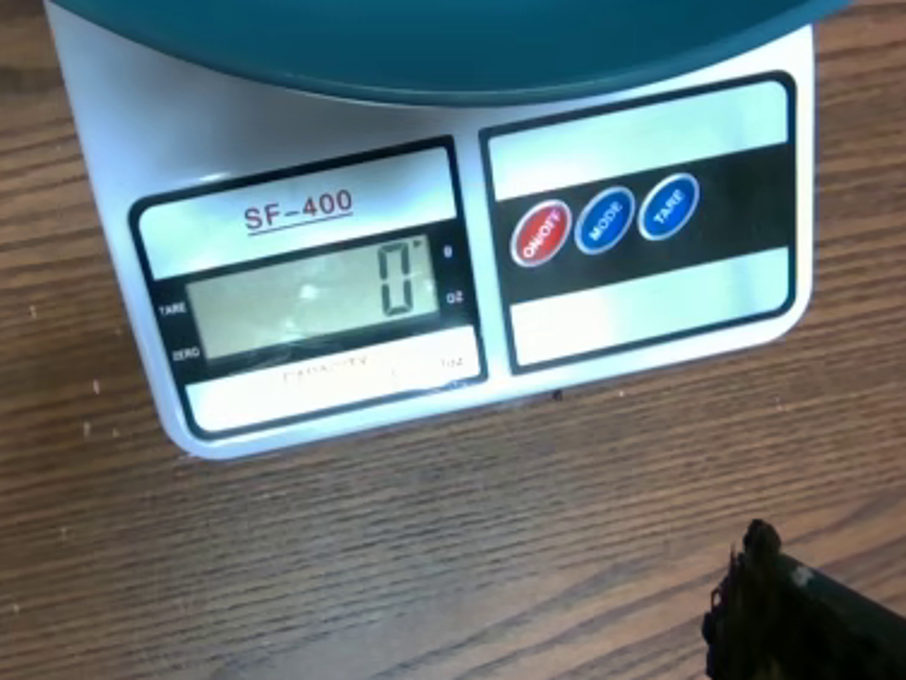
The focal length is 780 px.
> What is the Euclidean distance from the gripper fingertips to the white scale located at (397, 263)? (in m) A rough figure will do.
0.08
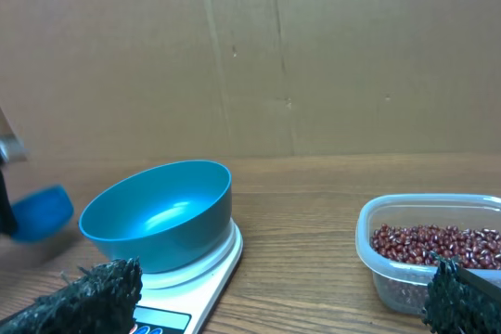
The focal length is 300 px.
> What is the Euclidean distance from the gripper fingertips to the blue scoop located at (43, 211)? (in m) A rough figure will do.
0.45
